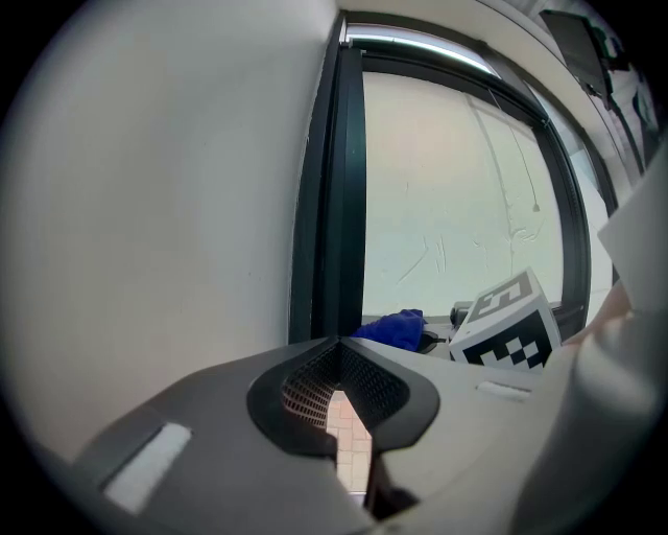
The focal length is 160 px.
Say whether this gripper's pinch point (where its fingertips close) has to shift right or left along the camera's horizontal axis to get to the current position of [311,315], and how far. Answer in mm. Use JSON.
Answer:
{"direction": "left", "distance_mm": 40}

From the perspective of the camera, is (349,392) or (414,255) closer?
(349,392)

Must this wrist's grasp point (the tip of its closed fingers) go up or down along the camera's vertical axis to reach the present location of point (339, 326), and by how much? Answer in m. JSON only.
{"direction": "down", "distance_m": 0.036}

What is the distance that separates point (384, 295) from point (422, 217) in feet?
0.581

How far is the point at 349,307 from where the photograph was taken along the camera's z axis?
8.38 inches

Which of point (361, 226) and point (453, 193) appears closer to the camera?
point (361, 226)

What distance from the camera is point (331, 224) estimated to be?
22.2 centimetres

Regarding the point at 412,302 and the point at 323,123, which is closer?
the point at 323,123

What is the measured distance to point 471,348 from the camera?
0.237ft

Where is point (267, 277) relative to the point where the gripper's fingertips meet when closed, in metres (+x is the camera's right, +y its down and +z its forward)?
(-0.083, -0.037, 0.060)

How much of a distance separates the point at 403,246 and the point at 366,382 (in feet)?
0.890

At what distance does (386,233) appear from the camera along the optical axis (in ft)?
0.981

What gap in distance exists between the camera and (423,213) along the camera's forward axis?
0.295 meters

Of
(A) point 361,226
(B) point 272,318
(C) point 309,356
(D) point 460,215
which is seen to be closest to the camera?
(C) point 309,356

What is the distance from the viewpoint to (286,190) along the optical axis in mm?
195

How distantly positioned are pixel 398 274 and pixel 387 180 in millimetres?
198

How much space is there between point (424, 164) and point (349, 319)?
36.5 cm

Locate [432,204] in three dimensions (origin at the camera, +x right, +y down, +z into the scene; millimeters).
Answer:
(210, -126, 293)

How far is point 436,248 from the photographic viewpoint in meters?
0.291

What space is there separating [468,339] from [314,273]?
0.181m

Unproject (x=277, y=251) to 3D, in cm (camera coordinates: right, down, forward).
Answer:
(-7.0, -1.5, 18.6)

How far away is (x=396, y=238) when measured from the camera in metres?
0.297

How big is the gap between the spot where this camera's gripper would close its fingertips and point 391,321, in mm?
86

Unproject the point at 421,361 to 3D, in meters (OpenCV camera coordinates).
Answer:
(0.045, 0.050, 0.067)

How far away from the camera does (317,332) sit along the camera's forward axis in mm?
216

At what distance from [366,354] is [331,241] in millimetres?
164

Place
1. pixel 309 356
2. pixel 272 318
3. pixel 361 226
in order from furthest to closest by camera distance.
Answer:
pixel 361 226 > pixel 272 318 > pixel 309 356
